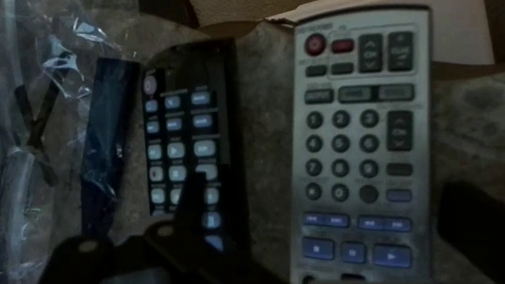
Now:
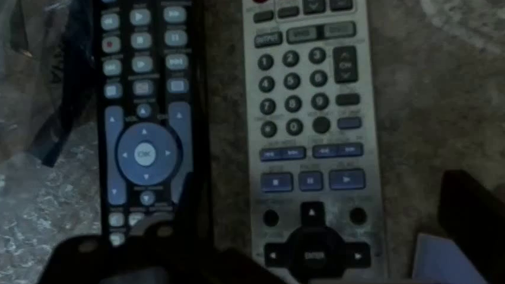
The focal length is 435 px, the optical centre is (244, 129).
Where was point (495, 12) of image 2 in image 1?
[482, 116]
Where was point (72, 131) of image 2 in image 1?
hidden
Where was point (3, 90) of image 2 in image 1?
[35, 236]
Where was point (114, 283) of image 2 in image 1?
on the gripper
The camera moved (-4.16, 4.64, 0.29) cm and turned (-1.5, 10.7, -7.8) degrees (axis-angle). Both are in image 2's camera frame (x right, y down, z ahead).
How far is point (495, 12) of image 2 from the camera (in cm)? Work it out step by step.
In image 1: (482, 116)
Lens distortion: small
With the camera's turn undone = (482, 116) rotated by (1.5, -10.7, 7.8) degrees = (386, 131)
Disparity in y = 131 − 12 = 119 px
Pixels from centre = 131 − 129 = 2 px
Depth = (focal length × move down − pixels from centre × move ahead) / disparity = (435 × 4.64 − 2 × 0.29) / 119 = (2018.4 − 0.58) / 119 = 2017.82 / 119 = 17.0 cm
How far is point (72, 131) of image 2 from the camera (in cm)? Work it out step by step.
In image 1: hidden, so can't triangulate
Estimated depth ≈ 20.6 cm
